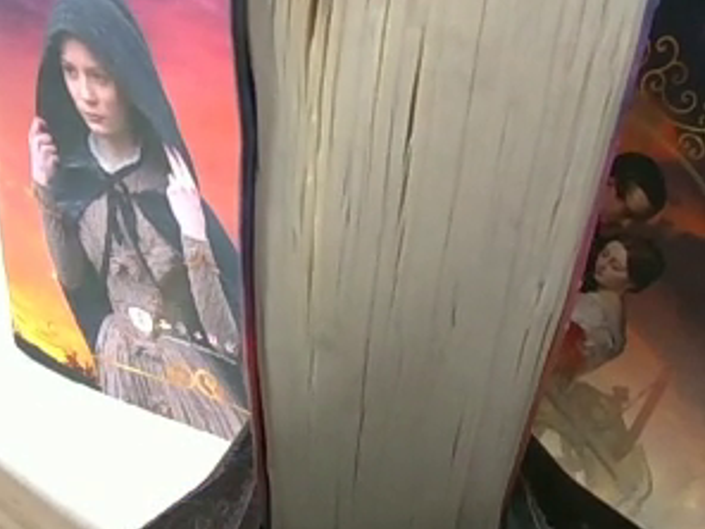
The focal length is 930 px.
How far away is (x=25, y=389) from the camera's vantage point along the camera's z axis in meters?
0.278

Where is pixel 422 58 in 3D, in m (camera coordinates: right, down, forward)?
(0.007, -0.019, 0.086)

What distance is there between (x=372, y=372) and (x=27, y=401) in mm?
210

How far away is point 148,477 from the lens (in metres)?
0.268

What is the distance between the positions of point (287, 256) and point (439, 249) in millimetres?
15

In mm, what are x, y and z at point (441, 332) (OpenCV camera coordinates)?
(9, 7, 96)

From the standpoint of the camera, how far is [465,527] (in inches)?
4.15

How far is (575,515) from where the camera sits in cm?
9.5

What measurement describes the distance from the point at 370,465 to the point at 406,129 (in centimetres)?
3.8

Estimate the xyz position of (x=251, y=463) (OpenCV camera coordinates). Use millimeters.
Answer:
(-12, 24, 113)

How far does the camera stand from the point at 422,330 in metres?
0.096

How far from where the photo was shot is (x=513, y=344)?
0.097 metres

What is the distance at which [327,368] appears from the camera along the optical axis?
98 millimetres

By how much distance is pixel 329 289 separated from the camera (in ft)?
0.311

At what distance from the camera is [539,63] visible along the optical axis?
0.085 meters
